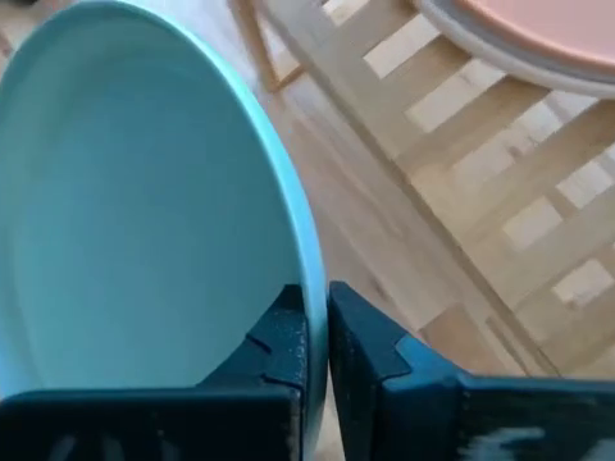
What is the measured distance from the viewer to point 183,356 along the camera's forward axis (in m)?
0.143

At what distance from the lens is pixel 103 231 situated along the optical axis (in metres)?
0.156

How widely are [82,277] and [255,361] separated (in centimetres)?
13.0

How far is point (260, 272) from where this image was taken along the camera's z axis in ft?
0.389

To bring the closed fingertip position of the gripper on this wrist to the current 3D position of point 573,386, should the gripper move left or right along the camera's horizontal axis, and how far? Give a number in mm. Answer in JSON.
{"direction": "right", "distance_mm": 22}

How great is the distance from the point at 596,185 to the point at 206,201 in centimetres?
30.9

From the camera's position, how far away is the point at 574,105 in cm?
32.4

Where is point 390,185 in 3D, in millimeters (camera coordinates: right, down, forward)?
(62, -35, 326)

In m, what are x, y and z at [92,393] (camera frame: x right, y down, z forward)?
(-0.018, 0.014, 0.034)

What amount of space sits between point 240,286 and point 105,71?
8.8cm

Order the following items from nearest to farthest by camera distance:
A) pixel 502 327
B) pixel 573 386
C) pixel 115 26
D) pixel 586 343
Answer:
pixel 573 386, pixel 115 26, pixel 586 343, pixel 502 327

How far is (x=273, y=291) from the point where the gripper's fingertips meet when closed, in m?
0.013

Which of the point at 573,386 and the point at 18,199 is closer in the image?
the point at 573,386

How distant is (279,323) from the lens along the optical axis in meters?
0.081

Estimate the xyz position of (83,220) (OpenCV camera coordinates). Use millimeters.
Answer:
(-90, -4, 160)

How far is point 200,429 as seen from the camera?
0.035 meters

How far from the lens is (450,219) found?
6.10 inches

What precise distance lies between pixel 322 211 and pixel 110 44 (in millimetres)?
215

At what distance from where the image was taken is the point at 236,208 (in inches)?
4.72

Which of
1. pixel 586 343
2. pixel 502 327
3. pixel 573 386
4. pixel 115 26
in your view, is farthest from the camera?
pixel 502 327

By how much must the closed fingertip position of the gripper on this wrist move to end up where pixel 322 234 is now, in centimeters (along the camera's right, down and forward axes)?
(0.9, -1.5, 21.6)

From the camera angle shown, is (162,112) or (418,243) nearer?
(162,112)

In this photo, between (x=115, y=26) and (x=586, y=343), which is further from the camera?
(x=586, y=343)

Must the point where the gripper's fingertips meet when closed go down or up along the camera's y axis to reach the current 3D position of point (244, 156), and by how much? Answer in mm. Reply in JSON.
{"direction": "up", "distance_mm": 39}

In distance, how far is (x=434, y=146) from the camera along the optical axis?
0.514 feet

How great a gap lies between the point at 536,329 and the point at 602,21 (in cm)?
10.2

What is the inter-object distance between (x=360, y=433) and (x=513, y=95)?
0.135 m
